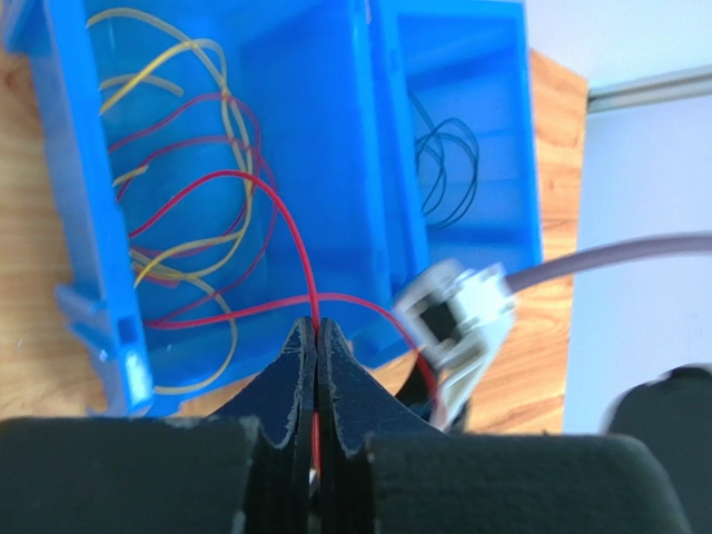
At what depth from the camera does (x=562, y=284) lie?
26.99 inches

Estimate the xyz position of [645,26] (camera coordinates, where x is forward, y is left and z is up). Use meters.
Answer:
(0.519, -0.299, 0.250)

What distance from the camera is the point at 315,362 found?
0.349 ft

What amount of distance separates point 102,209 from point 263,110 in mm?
166

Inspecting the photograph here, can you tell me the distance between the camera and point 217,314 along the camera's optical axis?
31.7cm

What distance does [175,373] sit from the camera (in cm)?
26.4

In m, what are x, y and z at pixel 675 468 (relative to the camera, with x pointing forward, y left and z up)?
(0.138, -0.088, -0.056)

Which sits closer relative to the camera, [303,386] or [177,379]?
[303,386]

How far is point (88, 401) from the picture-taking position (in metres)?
0.270

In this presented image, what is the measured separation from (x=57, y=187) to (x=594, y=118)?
0.739 metres

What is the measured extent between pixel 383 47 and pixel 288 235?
0.127 metres

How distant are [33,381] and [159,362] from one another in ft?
0.219

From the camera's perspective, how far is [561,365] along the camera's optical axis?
70.2cm

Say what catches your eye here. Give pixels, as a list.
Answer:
- blue bin (67, 189)

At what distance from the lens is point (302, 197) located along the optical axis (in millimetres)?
300

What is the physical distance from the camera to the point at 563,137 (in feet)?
2.150

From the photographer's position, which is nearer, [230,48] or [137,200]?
[137,200]

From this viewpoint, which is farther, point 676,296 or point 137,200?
point 676,296
